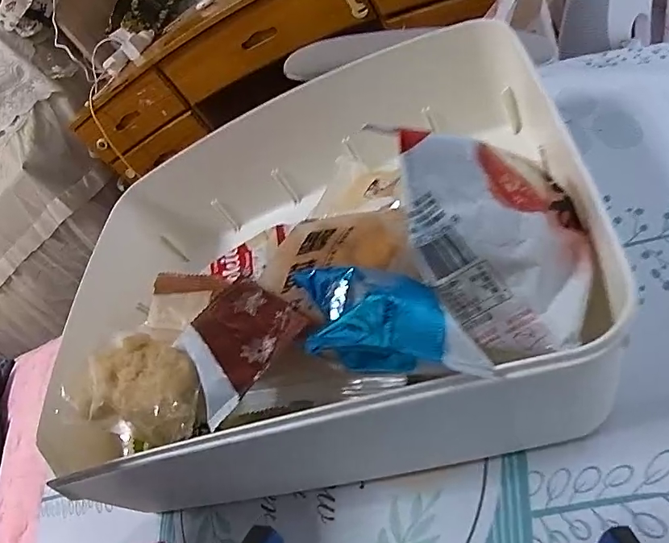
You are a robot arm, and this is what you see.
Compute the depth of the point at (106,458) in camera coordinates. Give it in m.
That's 0.290m.
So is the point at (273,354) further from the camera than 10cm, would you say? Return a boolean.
True
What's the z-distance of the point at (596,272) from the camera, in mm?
162mm.
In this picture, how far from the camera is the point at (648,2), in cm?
Roughly 45.2cm.
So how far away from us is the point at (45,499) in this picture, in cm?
Roughly 37.9cm.
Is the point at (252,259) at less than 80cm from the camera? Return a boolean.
True
